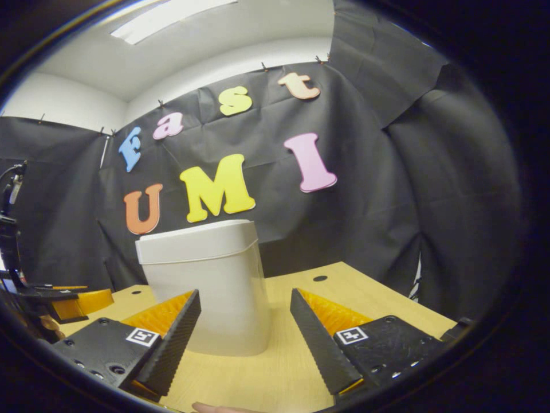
1. Report the depth value at the desk at (337, 292).
Options: 145 centimetres | 47 centimetres | 83 centimetres | 27 centimetres
47 centimetres
2. What's the z-distance of the spot at pixel (289, 132) from the camera?
Options: 81 centimetres | 128 centimetres
81 centimetres
3. Depth of the spot at pixel (255, 258) from the viewer?
Options: 31 centimetres | 48 centimetres
31 centimetres
4. Can you estimate how far the desk at (337, 292) is from the bin at (210, 287)?
Options: 24 centimetres | 41 centimetres
41 centimetres
5. How far away from the viewer does the bin at (210, 287) sit?
Options: 22 centimetres | 12 centimetres
22 centimetres
